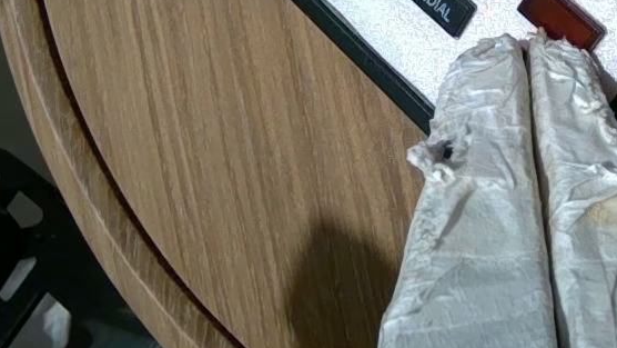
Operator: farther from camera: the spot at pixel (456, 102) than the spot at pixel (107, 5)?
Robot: No
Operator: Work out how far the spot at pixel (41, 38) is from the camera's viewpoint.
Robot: About 27 cm
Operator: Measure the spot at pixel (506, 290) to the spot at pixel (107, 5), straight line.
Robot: About 20 cm
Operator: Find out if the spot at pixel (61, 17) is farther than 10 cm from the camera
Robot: Yes
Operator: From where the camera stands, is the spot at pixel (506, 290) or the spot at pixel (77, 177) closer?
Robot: The spot at pixel (506, 290)
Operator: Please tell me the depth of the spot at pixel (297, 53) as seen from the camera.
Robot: About 20 cm
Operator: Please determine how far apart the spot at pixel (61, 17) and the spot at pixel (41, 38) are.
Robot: About 1 cm
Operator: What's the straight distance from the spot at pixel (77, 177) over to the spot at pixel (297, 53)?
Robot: About 10 cm
